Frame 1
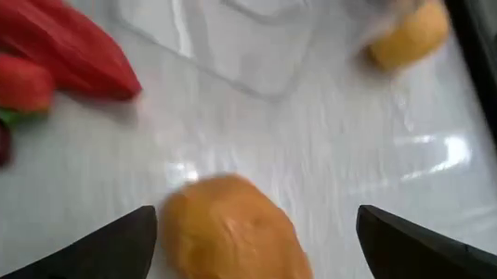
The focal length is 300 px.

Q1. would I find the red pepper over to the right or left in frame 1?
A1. Left.

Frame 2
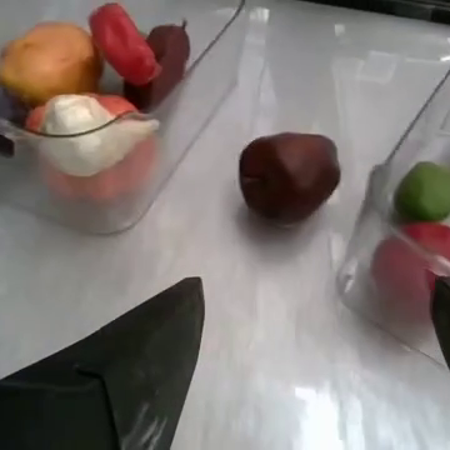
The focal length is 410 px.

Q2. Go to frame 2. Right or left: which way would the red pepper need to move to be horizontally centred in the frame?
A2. Right.

